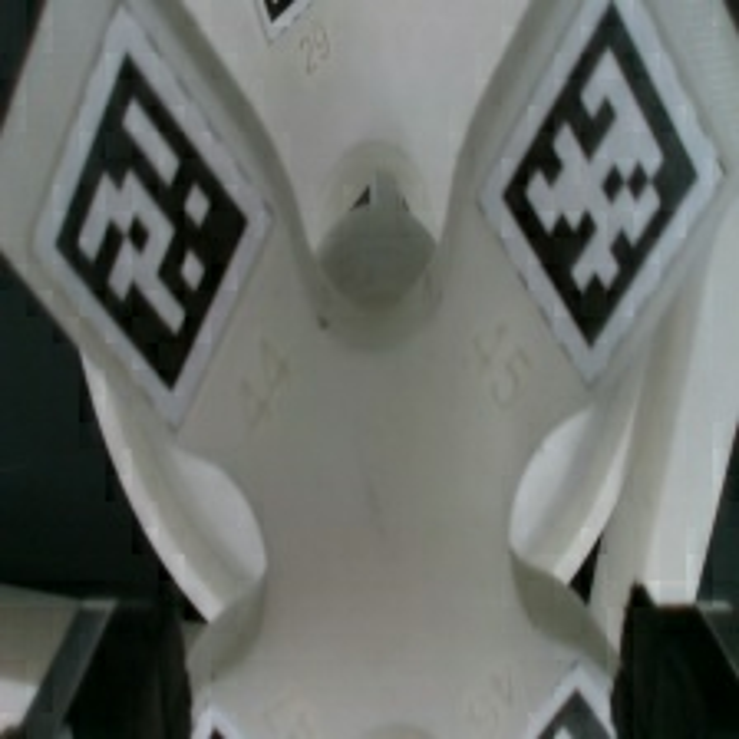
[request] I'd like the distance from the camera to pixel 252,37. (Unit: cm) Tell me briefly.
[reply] Pixel 252,37 lies at roughly 17.0 cm from the camera.
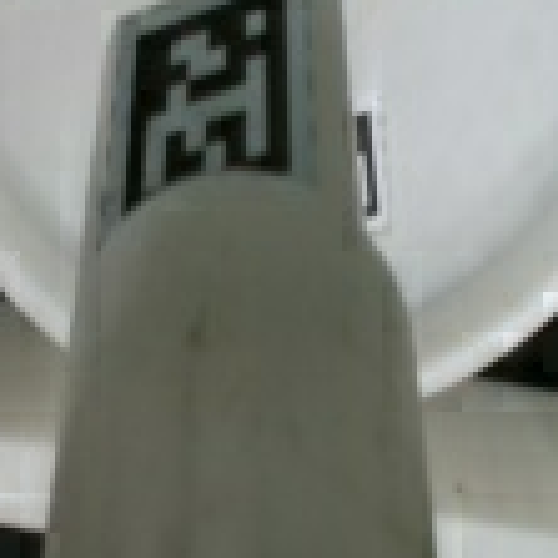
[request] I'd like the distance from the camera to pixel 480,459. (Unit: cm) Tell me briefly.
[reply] Pixel 480,459 lies at roughly 23.5 cm from the camera.
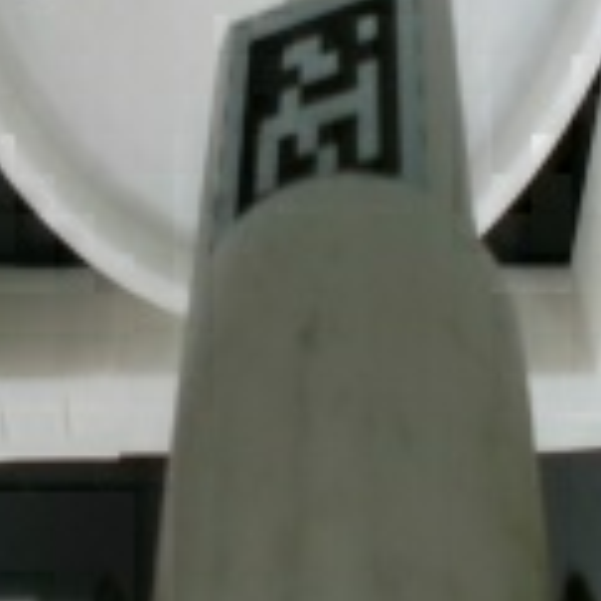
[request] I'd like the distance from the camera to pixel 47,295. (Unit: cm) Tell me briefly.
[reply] Pixel 47,295 lies at roughly 25.9 cm from the camera.
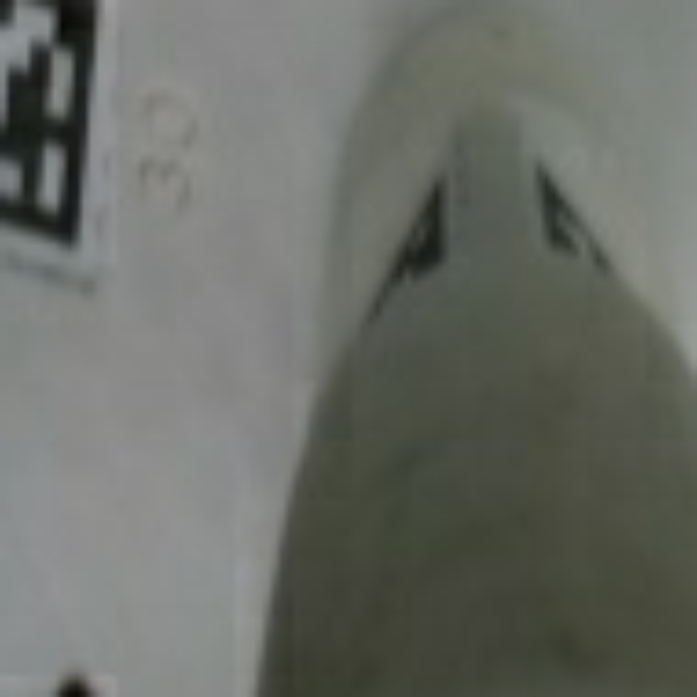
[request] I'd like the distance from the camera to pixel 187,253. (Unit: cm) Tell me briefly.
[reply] Pixel 187,253 lies at roughly 15.7 cm from the camera.
